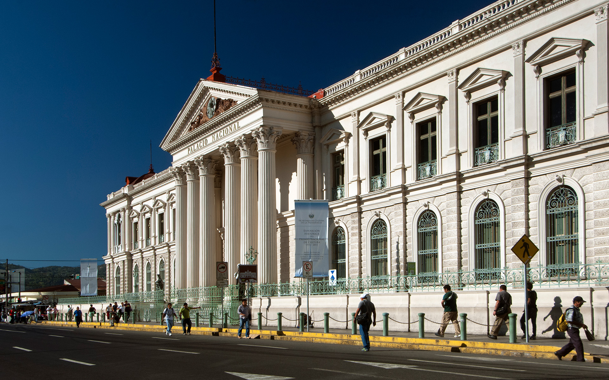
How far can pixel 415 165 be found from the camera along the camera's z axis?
1166 inches

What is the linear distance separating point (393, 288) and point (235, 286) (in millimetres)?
10108

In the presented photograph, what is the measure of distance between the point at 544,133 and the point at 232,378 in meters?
16.6

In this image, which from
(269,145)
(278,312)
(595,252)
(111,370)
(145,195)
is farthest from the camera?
(145,195)

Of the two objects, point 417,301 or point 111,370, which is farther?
point 417,301

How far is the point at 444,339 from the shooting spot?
706 inches

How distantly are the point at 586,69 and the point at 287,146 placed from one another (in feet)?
66.1

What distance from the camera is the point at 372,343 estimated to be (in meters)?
19.6

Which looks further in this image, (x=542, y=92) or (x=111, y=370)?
(x=542, y=92)

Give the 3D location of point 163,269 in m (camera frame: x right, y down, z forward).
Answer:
(-12.84, 7.31, 57.59)

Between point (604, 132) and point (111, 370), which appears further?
point (604, 132)

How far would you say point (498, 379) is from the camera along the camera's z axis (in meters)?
10.4

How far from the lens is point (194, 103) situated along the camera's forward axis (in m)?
42.9

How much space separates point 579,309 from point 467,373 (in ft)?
20.8

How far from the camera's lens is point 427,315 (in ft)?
74.1

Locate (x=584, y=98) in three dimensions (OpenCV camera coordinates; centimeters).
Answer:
(975, -319, 2197)

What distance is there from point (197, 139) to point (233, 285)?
12.9m

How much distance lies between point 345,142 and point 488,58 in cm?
1026

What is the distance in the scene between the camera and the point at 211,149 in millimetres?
41156

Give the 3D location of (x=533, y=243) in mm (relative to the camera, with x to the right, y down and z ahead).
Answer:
(8379, 1940, 23031)

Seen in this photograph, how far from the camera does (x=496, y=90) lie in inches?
1009

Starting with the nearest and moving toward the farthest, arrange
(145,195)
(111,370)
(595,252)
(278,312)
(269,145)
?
(111,370)
(595,252)
(278,312)
(269,145)
(145,195)

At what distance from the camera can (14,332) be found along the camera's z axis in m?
36.2
